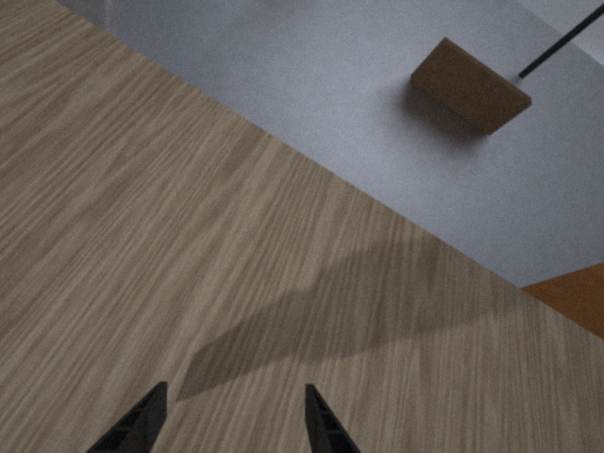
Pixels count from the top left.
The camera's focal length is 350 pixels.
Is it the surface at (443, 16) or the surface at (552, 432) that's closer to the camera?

The surface at (552, 432)

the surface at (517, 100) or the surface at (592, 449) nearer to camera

The surface at (592, 449)

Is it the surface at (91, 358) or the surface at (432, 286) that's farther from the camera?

The surface at (432, 286)

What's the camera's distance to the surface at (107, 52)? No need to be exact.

About 9 in

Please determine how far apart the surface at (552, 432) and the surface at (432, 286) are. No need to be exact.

About 5 in

